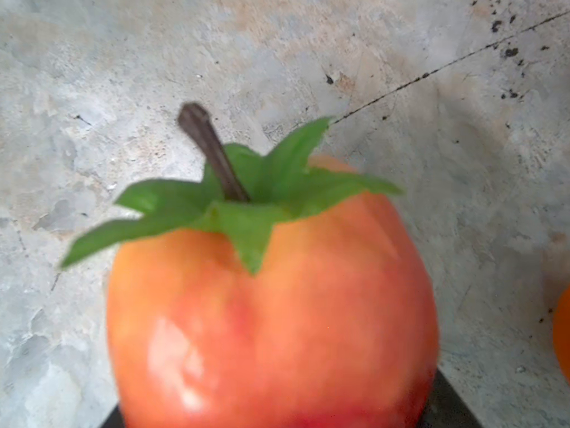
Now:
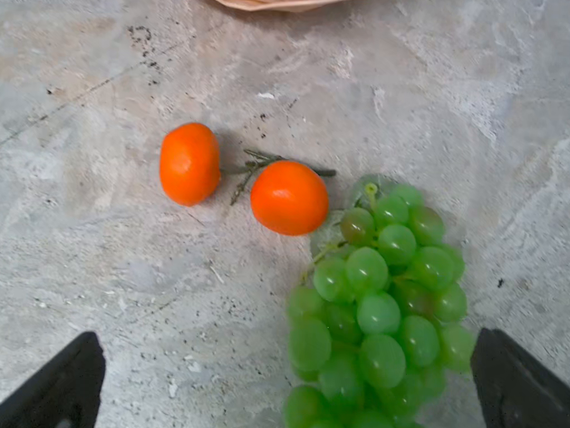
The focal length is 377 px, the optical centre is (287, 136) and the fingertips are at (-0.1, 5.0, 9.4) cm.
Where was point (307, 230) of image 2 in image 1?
out of view
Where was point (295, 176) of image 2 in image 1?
out of view
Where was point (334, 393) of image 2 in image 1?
out of view
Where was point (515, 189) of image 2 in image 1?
out of view
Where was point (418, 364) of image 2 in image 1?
out of view
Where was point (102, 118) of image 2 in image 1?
[418, 151]
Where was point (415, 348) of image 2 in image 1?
out of view
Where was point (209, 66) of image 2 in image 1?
out of view
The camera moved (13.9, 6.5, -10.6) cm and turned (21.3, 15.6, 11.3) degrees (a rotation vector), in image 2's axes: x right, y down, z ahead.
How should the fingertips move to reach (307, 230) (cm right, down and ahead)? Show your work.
Same point in image 1: out of view, so can't triangulate
Estimated depth: about 20.1 cm
Right of the camera: about 1.1 cm
Down from the camera: about 4.7 cm
From the fingertips = (right, down, depth) - fingertips = (1.1, 4.7, 20.1) - (-0.1, 5.0, 9.4) = (1.2, -0.3, 10.7) cm
Between the fingers? no
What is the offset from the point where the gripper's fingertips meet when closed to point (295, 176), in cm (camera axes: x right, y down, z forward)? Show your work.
Same point in image 1: out of view, so can't triangulate
Estimated depth: about 19.6 cm
Right of the camera = (x - centre x) * depth / focal length = (295 - 287) * 19.6 / 377 = 0.4 cm
Down from the camera = (y - centre y) * depth / focal length = (176 - 136) * 19.6 / 377 = 2.1 cm
From the fingertips = (right, down, depth) - fingertips = (0.4, 2.1, 19.6) - (-0.1, 5.0, 9.4) = (0.5, -2.9, 10.2) cm
Between the fingers? no
